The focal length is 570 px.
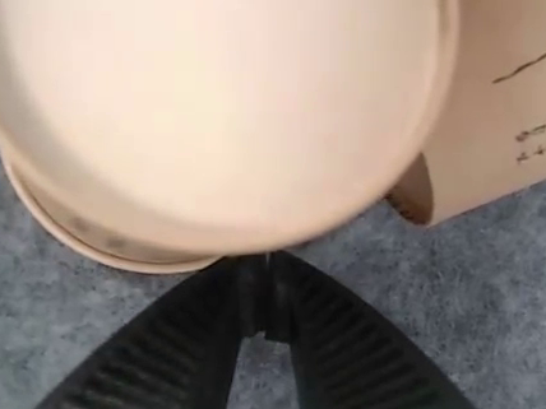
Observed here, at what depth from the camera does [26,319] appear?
0.439 ft

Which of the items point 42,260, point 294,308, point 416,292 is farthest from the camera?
point 416,292

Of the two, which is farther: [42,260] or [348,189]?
[42,260]

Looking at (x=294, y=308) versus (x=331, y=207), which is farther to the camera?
(x=294, y=308)

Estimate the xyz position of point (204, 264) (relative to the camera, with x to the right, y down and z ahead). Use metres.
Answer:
(-0.016, 0.014, 0.142)

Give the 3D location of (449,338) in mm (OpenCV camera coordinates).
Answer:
(49, 37, 160)

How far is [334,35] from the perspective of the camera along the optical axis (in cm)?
6.9

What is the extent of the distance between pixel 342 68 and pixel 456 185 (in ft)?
0.162

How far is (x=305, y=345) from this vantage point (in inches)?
4.10

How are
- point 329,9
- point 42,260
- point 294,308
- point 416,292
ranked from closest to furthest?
point 329,9 < point 294,308 < point 42,260 < point 416,292

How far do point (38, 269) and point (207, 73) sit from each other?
0.284 ft

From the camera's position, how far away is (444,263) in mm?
159

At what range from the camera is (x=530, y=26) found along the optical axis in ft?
0.326

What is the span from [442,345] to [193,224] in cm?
11.4

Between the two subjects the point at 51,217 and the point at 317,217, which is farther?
the point at 51,217

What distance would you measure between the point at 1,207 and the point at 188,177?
0.084 m

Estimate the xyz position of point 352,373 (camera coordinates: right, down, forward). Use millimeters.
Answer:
(13, 28, 95)

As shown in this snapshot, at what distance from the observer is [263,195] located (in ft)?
0.226

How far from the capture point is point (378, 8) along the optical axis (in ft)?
0.230

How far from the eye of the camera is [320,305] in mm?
114

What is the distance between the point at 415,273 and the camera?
157 mm
